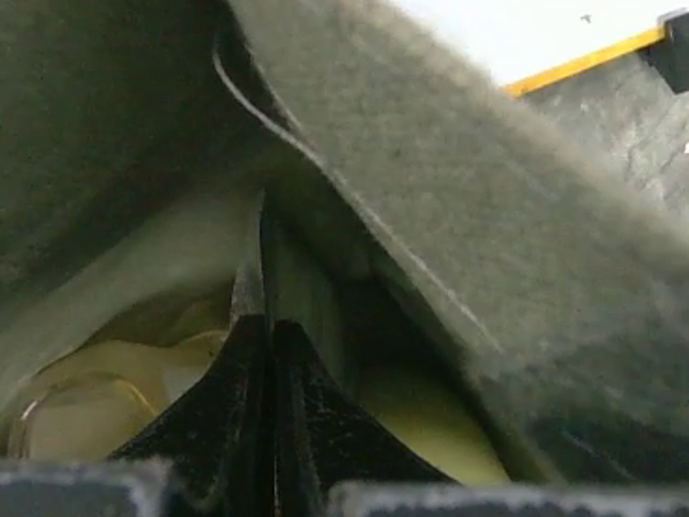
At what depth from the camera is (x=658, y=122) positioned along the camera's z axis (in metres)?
0.32

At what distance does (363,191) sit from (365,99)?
0.01 meters

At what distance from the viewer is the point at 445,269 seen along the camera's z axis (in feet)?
0.21

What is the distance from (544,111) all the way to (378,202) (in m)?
0.29

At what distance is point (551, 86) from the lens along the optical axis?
330 mm

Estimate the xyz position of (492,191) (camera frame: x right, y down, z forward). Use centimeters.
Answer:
(1.0, -0.5, 5.1)

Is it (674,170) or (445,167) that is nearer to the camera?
(445,167)

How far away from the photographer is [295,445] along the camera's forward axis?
8.6 cm

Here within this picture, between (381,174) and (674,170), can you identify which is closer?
(381,174)

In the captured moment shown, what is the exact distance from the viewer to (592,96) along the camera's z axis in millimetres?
328

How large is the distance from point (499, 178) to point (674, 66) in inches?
11.13

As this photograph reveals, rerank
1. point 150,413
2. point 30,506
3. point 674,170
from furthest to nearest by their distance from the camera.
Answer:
point 674,170, point 150,413, point 30,506

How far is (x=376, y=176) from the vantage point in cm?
6.1

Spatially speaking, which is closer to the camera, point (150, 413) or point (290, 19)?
point (290, 19)

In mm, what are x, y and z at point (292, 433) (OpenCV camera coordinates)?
(-7, 21, 90)

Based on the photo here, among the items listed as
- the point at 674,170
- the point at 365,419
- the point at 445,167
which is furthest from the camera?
the point at 674,170

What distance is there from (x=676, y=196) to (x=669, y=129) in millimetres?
29

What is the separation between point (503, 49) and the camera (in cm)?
29.8

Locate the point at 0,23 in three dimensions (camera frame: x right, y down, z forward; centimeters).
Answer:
(-2.4, -1.7, 4.9)

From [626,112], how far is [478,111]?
1.001ft

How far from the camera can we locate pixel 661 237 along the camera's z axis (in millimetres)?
45

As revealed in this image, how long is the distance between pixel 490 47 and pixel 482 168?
0.26m

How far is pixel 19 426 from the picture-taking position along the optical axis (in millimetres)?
197
